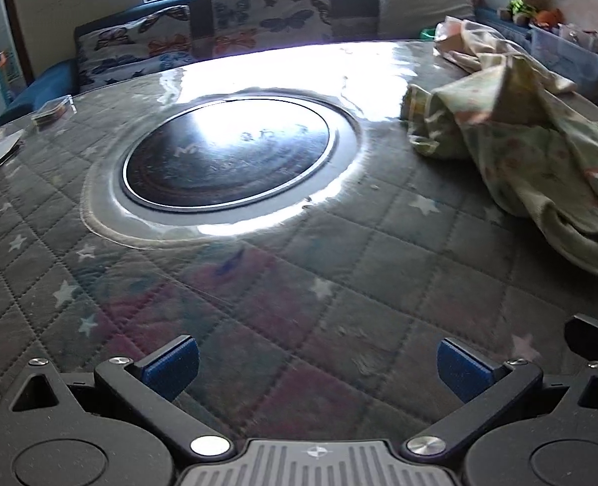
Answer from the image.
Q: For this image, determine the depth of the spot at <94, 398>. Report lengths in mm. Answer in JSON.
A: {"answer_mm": 83}
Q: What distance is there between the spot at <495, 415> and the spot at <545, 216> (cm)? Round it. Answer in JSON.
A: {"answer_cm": 21}
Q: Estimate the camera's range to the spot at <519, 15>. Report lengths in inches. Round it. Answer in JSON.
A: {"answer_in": 57}
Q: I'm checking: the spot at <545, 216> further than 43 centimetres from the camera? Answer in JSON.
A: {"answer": false}
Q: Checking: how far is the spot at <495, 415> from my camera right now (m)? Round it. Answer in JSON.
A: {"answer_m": 0.06}
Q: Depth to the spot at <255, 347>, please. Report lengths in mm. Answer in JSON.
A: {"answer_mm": 203}
